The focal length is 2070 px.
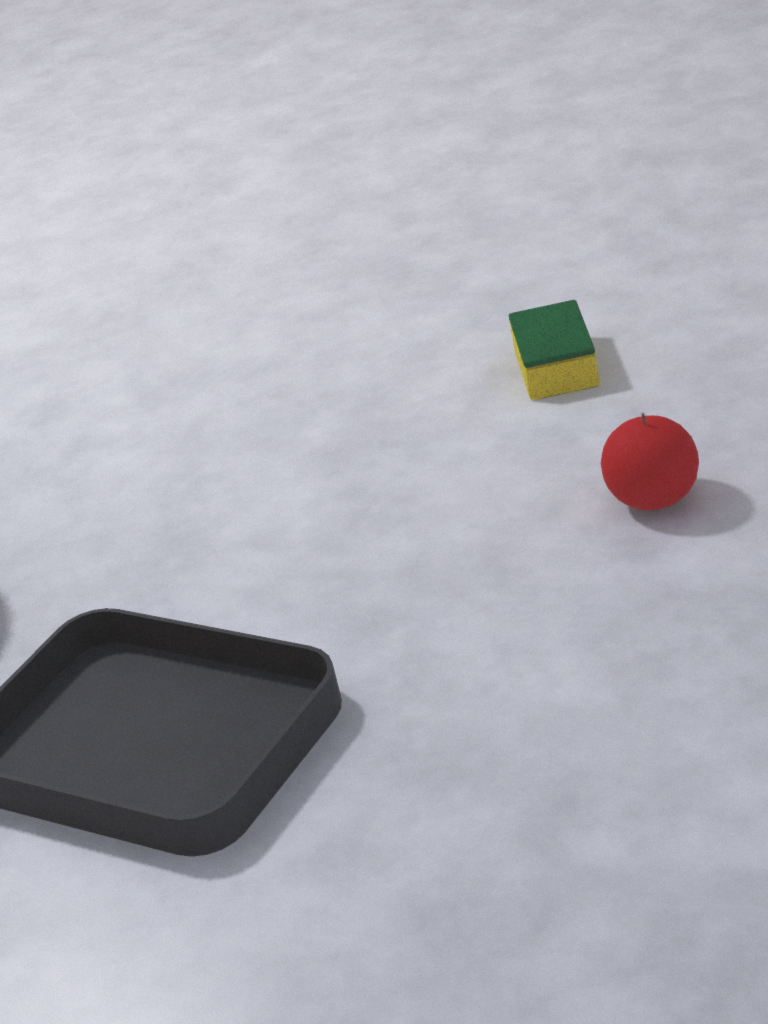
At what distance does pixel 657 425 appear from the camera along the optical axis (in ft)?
5.202

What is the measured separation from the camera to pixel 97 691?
5.080ft

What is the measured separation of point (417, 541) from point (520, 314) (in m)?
0.297

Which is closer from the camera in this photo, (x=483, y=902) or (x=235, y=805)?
(x=483, y=902)

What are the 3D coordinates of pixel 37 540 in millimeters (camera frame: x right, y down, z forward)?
(-293, 24, 1750)

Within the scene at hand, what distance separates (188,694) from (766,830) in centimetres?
45.1

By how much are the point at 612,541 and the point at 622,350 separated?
29.5 centimetres

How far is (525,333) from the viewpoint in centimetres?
180.8

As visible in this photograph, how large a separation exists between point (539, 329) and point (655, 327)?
11.6 cm

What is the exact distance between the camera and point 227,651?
1.539 metres

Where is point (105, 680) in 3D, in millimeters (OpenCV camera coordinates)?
(-210, 127, 1558)

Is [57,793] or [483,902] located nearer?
[483,902]

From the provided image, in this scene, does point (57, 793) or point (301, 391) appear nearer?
point (57, 793)

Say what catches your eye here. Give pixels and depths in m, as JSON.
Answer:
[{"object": "sponge", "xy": [554, 350], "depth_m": 1.773}]

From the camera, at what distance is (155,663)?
1564 millimetres

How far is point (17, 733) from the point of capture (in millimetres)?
1524

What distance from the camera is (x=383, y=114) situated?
2388 mm

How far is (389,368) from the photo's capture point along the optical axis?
1.883m
